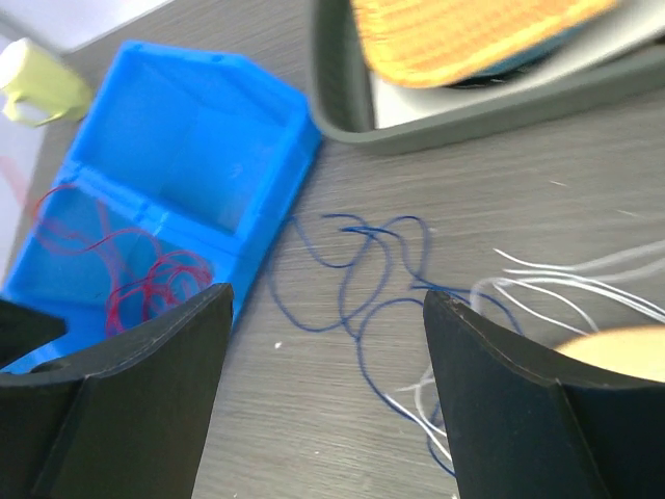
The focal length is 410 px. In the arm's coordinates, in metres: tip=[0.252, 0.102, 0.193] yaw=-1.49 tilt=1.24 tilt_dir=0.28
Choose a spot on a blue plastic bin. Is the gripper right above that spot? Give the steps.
Blue plastic bin: pixel (194, 146)
Spot straight below the gripper: (451, 340)
Offset right in the picture ≈ -0.291 m
Offset up in the picture ≈ 0.247 m
Picture right, in the arm's axes = (cos(yaw), sin(yaw)) = (cos(-1.49), sin(-1.49)) = (0.081, -0.997)
Picture up, in the arm's axes = (-sin(yaw), cos(yaw)) = (0.997, 0.081)
Move = offset right * picture right + offset up * picture up = -0.291 * (0.081, -0.997) + 0.247 * (0.997, 0.081) = (0.223, 0.310) m
Target = tip + move = (0.252, 0.102) + (0.223, 0.310) = (0.475, 0.412) m
Distance to move = sqrt(0.223^2 + 0.310^2) = 0.382 m
Lined up (within 0.02 m)? 0.382 >= 0.02, so no
